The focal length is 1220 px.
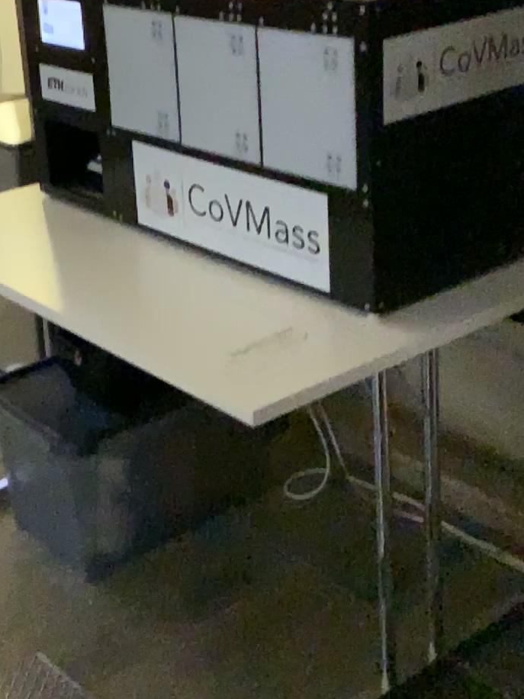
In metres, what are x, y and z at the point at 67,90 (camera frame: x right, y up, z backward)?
(-0.41, 0.54, -2.50)

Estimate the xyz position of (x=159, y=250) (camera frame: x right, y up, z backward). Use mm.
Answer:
(-195, 186, -2309)

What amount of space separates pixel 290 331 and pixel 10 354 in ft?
3.96

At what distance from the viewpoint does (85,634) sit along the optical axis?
2.42 m

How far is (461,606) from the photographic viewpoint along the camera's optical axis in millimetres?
2488

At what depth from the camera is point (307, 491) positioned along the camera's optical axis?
2896mm

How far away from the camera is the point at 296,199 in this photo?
2044mm

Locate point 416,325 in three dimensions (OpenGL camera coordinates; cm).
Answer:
(25, 4, -198)

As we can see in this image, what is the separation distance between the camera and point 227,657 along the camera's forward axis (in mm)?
2356

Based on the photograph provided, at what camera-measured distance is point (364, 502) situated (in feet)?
9.26

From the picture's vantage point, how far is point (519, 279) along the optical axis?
210 cm

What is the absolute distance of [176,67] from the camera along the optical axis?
7.20 ft

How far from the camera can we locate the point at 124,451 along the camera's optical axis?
8.41ft
